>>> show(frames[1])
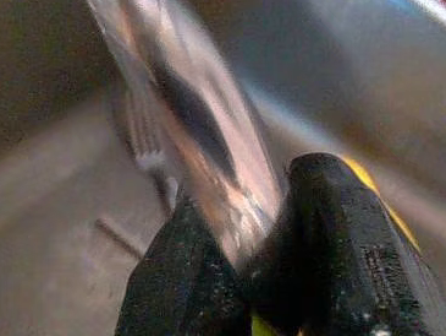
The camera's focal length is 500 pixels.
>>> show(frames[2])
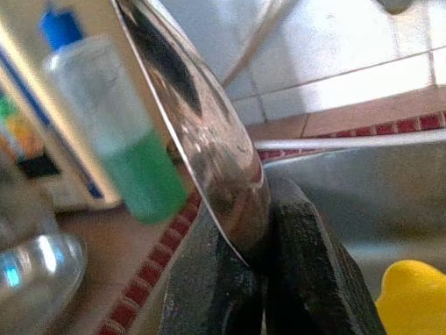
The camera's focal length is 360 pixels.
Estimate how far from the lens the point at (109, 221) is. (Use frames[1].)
approximately 30.2 cm
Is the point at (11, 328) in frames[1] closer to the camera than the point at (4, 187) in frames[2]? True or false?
true
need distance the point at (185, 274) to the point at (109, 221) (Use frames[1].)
approximately 24.7 cm
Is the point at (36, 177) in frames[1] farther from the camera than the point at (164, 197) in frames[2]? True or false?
false
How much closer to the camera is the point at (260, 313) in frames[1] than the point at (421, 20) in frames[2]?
26.8 cm
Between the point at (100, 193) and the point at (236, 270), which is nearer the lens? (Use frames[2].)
the point at (236, 270)
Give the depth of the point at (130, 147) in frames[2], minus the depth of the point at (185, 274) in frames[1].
24.5 cm
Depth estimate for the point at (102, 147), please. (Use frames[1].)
approximately 32.6 cm
